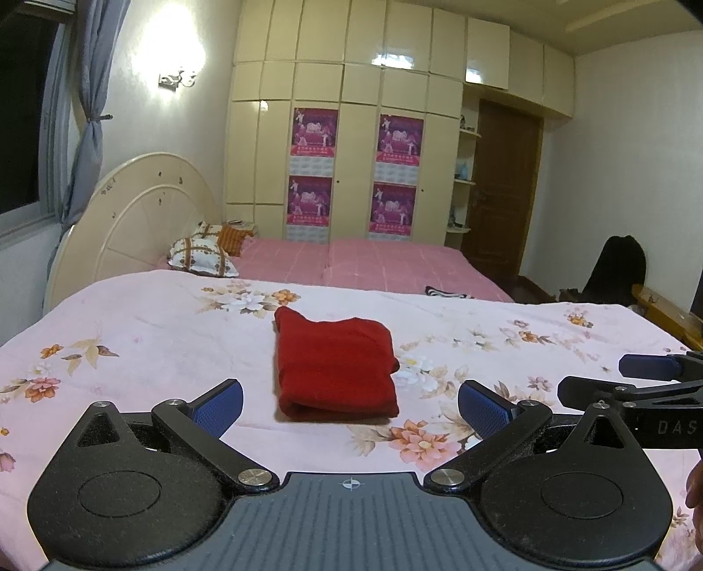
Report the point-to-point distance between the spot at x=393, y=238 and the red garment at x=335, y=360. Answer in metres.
Just about 2.66 meters.

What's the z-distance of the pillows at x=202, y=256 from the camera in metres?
Around 1.58 meters.

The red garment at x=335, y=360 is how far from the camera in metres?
Around 0.49 meters.

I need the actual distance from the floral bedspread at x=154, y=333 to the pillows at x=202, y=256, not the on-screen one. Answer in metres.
It's about 1.13 meters.

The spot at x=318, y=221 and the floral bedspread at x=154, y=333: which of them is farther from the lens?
That's the spot at x=318, y=221.

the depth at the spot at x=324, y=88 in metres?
It's roughly 2.41 meters from the lens.

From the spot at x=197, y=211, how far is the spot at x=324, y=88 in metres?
That's roughly 1.52 meters.

